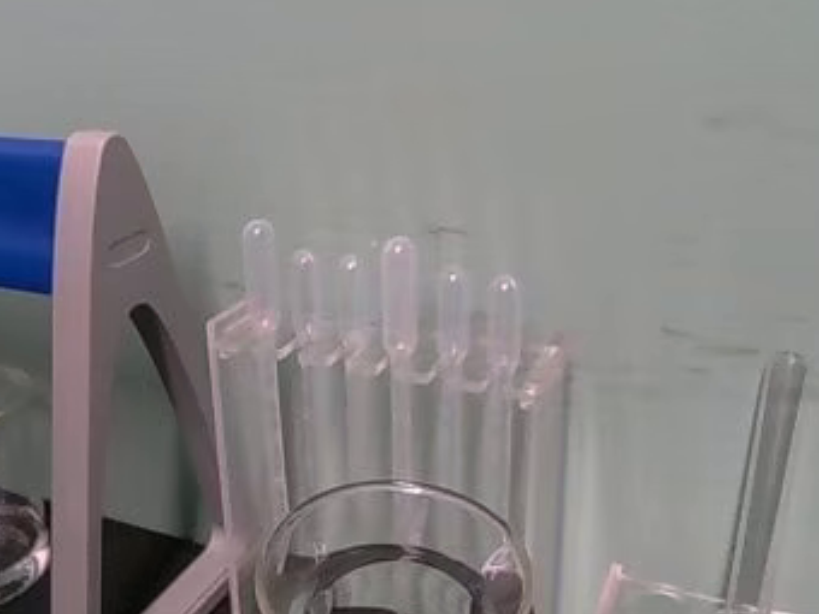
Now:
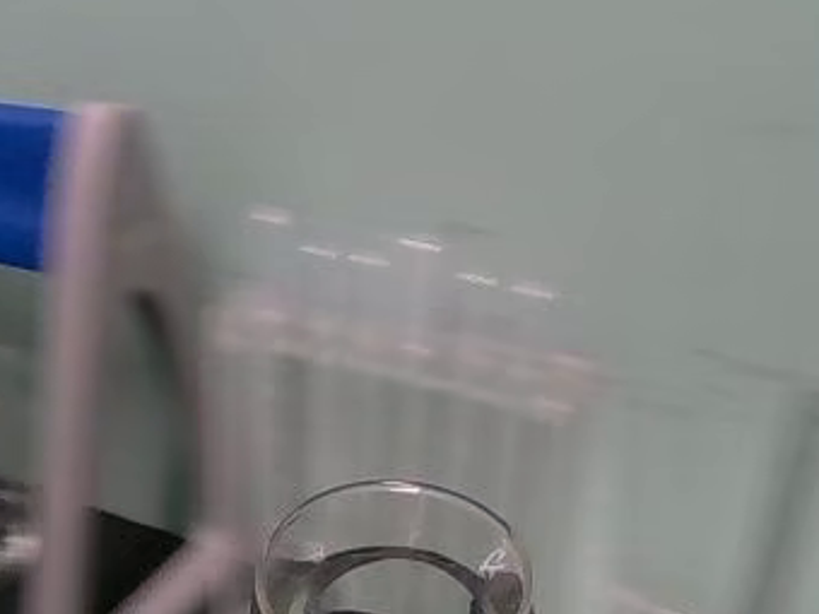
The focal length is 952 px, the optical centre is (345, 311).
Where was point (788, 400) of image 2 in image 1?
[758, 375]
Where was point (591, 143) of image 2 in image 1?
[556, 141]
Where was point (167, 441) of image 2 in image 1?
[175, 450]
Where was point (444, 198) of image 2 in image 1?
[422, 202]
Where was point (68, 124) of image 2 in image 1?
[61, 152]
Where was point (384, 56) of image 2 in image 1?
[357, 71]
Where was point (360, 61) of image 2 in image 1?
[334, 76]
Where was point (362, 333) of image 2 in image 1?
[350, 334]
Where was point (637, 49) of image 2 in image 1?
[592, 50]
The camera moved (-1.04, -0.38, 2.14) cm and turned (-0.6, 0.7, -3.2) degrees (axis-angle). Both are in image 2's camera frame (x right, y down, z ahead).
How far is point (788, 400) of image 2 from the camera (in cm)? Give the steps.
In image 1: (758, 375)
Lens distortion: small
With the camera's turn undone = (758, 375) rotated by (0.6, -0.7, 3.2) degrees = (740, 387)
Shift in x = 740 − 788 = -48 px
Pixels from centre = 740 − 345 = 395 px
Depth = (focal length × move right − pixels from centre × move ahead) ÷ shift = (952 × (-1.04) − 395 × 2.14) ÷ (-48) = (-990.08 − 845.3) ÷ (-48) = -1835.38 ÷ (-48) = 38.2 cm
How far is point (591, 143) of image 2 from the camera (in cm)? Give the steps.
In image 1: (556, 141)
Lens distortion: small
With the camera's turn undone = (556, 141) rotated by (0.6, -0.7, 3.2) degrees = (554, 143)
Shift in x = 554 − 591 = -37 px
Pixels from centre = 554 − 345 = 209 px
Depth = (focal length × move right − pixels from centre × move ahead) ÷ shift = (952 × (-1.04) − 209 × 2.14) ÷ (-37) = (-990.08 − 447.26) ÷ (-37) = -1437.34 ÷ (-37) = 38.8 cm
